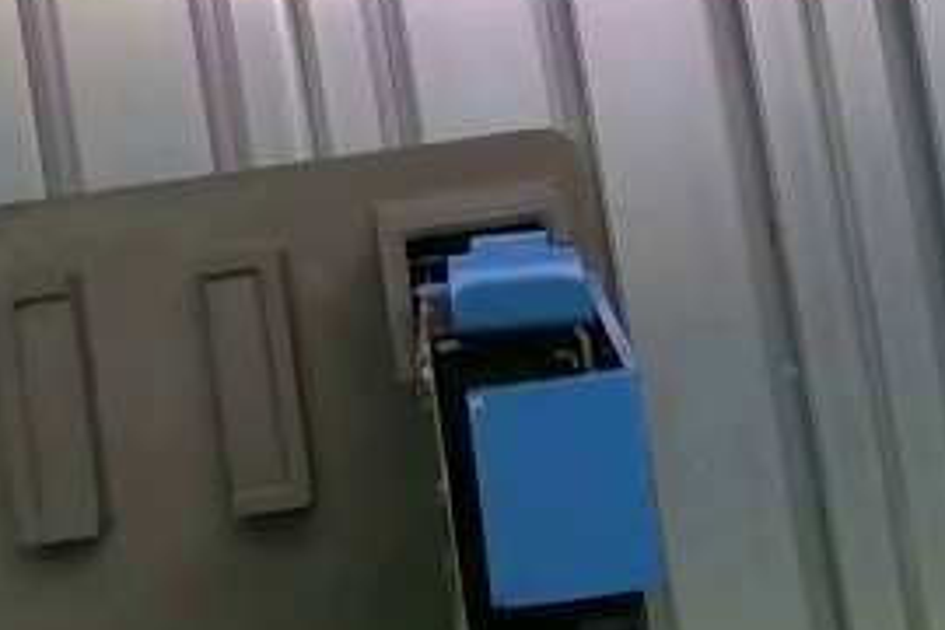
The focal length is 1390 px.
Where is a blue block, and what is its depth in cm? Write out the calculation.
Position in the image: (568, 502)
Endpoints: (550, 382), (579, 597)
Apparent span = sqrt((579 - 550)^2 + (597 - 382)^2) = 217 px
Actual span ≈ 2.5 cm
Depth = focal length * actual span / apparent span = 1390 * 2.5 / 217 = 16.0 cm
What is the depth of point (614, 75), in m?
0.33
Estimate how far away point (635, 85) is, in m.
0.33
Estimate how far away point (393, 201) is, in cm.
31.6
